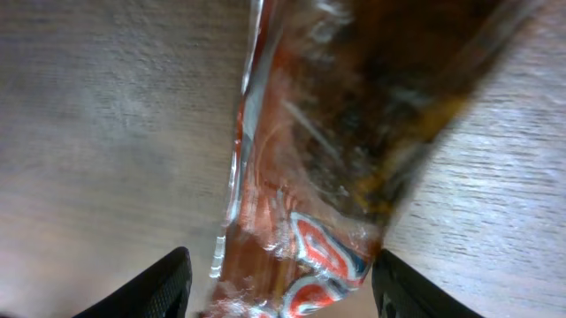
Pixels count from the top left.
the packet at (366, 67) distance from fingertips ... 6.6 centimeters
